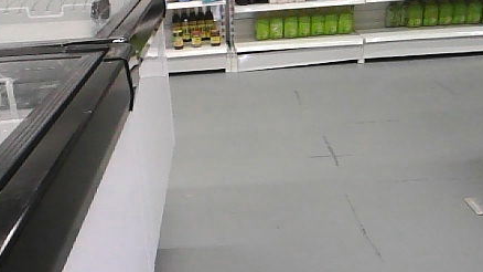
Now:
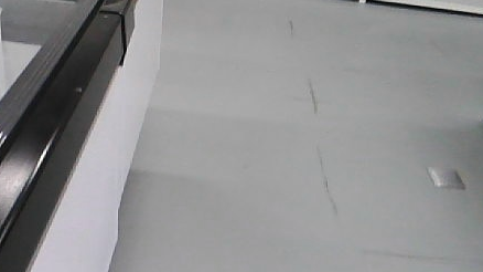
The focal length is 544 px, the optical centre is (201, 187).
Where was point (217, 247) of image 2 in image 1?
out of view
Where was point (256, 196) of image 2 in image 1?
[293, 251]
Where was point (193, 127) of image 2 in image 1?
[218, 198]
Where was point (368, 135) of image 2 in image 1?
[395, 176]
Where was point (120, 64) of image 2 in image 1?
[130, 109]
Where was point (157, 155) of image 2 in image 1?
[186, 228]
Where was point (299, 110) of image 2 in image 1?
[320, 165]
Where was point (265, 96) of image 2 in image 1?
[284, 159]
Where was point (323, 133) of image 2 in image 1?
[349, 182]
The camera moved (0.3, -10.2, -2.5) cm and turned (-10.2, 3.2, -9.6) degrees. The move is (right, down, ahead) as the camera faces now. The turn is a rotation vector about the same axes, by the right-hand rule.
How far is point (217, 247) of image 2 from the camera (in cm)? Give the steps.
Same point in image 1: out of view, so can't triangulate
Depth ≈ 162.0 cm
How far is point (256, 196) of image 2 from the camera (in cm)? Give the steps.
Same point in image 1: (293, 251)
Lens distortion: small
With the camera's turn undone = (293, 251) rotated by (10.2, -3.2, 9.6) degrees = (258, 166)
Disparity in y = 166 − 196 = -30 px
Pixels from centre = 166 − 187 = -21 px
Depth = (focal length × move down − pixels from centre × move ahead) ÷ disparity = (544 × (-10.2) − (-21) × (-2.5)) ÷ (-30) = (-5548.8 − 52.5) ÷ (-30) = -5601.3 ÷ (-30) = 186.7 cm
